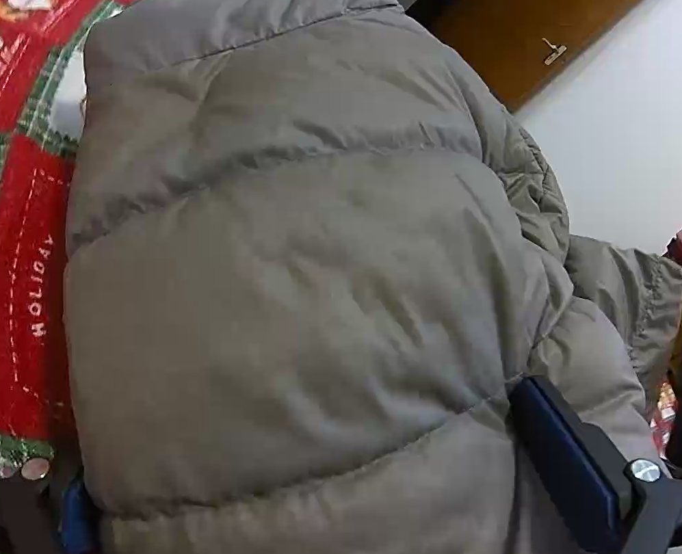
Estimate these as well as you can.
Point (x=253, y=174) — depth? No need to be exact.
0.09 meters, roughly.

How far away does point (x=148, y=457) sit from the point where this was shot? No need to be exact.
Looks like 0.07 meters.

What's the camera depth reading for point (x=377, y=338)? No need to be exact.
0.08 meters, roughly.

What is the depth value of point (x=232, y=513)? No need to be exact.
Roughly 0.07 meters.

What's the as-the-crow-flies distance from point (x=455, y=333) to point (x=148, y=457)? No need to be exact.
That's roughly 0.07 meters.

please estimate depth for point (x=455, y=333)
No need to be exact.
Looks like 0.09 meters.

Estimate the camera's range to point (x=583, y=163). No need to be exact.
Maybe 1.68 meters.

